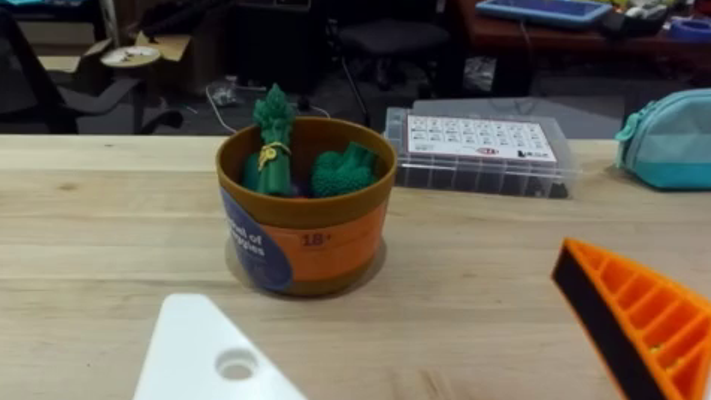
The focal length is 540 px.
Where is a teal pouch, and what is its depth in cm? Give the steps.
Location: (701, 139)
Edges: (700, 90), (700, 188)
Apparent size = 188 − 90 = 98 px
Physical size ≈ 10.0 cm
Distance from the camera = focal length × physical size ÷ apparent size = 540 × 10.0 ÷ 98 = 55.1 cm
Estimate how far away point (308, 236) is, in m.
0.39
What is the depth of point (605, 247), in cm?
49.0
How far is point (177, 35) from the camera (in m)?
2.93
